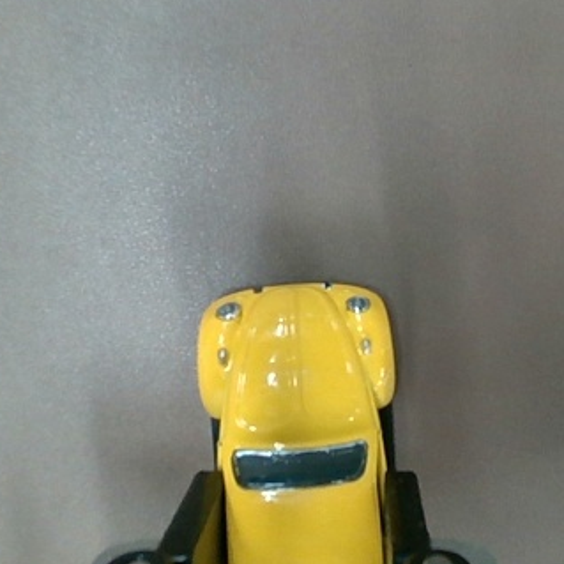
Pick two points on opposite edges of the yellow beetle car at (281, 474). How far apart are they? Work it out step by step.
Physical size ≈ 3.6 cm
Edge pixels: (223, 474), (384, 474)
Apparent size = 384 − 223 = 161 px
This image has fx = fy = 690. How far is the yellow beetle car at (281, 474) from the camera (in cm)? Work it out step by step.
Depth = focal length × physical size / apparent size = 690 × 3.6 / 161 = 15.4 cm
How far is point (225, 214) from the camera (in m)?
0.18
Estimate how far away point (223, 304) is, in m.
0.16
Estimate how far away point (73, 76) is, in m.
0.17
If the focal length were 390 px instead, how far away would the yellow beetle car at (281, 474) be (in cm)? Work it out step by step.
Depth = focal length × physical size / apparent size = 390 × 3.6 / 161 = 8.7 cm
